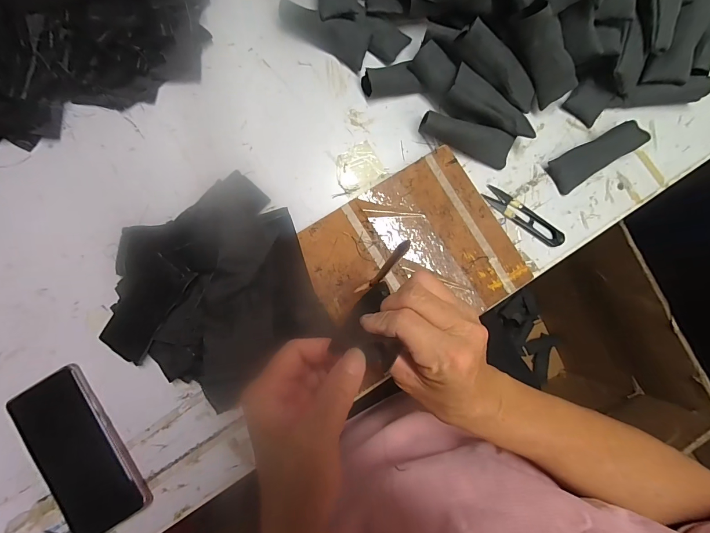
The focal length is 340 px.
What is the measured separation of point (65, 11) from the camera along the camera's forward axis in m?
0.350

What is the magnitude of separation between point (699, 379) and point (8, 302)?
42.34 inches

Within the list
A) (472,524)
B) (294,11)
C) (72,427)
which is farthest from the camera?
(294,11)

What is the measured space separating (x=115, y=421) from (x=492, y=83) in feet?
1.718

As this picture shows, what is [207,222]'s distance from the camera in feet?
1.180

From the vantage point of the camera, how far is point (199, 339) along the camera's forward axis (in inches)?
13.02

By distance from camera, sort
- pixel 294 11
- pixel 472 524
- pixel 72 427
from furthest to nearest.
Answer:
pixel 294 11, pixel 72 427, pixel 472 524

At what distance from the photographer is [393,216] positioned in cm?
37.1

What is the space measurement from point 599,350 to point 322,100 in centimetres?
93.9

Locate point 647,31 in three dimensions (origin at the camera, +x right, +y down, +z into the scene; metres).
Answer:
(0.298, -0.240, 0.346)

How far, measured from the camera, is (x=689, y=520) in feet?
0.731

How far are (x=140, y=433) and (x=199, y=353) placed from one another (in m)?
0.114

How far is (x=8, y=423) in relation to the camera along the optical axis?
1.113 feet

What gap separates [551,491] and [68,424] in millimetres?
433

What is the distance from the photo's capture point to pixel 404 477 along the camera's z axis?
10.40 inches

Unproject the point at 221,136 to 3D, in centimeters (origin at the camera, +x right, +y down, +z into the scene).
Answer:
(-15.0, -14.6, 38.2)

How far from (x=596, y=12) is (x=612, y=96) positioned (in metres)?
0.093

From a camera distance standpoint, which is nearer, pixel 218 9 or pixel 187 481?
pixel 187 481

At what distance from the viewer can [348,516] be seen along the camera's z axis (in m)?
0.238

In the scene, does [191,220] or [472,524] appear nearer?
[472,524]

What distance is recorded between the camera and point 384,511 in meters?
0.240

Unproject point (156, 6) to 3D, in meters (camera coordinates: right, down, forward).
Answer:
(-0.211, -0.277, 0.361)

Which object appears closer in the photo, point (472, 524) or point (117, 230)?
point (472, 524)
